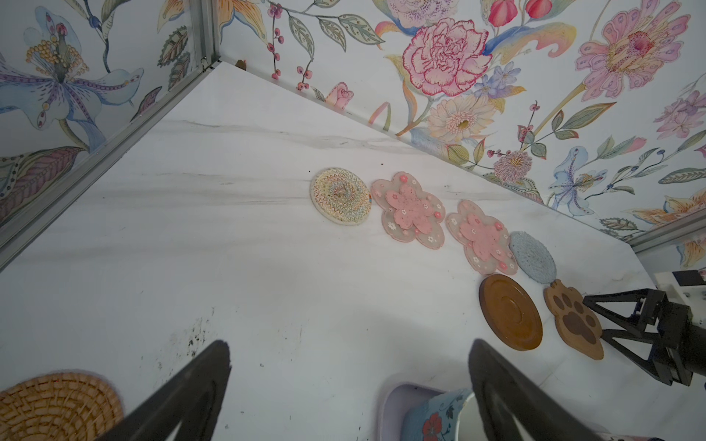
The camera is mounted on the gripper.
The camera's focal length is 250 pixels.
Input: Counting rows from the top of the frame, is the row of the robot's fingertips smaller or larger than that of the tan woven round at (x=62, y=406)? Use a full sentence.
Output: The row number is smaller for the robot's fingertips.
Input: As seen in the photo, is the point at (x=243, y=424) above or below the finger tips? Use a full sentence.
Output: In the photo, the point at (x=243, y=424) is below the finger tips.
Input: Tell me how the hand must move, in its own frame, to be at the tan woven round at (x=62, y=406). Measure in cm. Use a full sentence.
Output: Using the gripper's own axes, the move from the fingertips to the tan woven round at (x=62, y=406) is 21.7 cm left, 11.9 cm down and 4.8 cm forward.
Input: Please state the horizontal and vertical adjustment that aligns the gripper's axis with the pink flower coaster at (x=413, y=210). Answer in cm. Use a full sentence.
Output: In the end effector's frame, pointing the fingers straight at the pink flower coaster at (x=413, y=210) calls for a shift of 11.9 cm right and 10.6 cm down.
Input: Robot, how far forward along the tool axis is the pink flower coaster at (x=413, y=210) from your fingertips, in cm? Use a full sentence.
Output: To be level with the pink flower coaster at (x=413, y=210), the gripper must still advance 33.8 cm.
